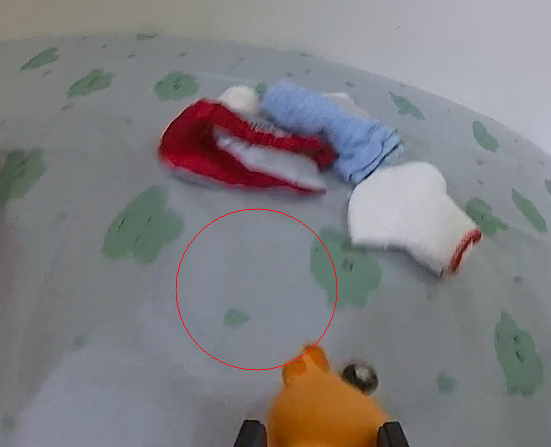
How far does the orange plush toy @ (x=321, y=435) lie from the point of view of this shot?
Approximately 9.8 cm

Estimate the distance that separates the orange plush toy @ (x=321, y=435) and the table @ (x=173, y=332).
Approximately 10.2 cm

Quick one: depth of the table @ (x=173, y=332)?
Approximately 17.9 cm

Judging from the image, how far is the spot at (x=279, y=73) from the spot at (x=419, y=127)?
Approximately 17.5 cm

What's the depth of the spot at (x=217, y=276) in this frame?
Approximately 21.0 cm

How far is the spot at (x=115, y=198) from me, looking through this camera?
Approximately 24.0 cm

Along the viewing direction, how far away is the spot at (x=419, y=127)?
Approximately 43.6 cm

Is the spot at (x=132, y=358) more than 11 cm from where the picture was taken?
Yes

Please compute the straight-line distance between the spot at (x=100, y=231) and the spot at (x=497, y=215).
Approximately 34.1 cm

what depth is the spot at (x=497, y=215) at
Approximately 34.4 cm

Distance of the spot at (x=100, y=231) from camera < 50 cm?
Yes

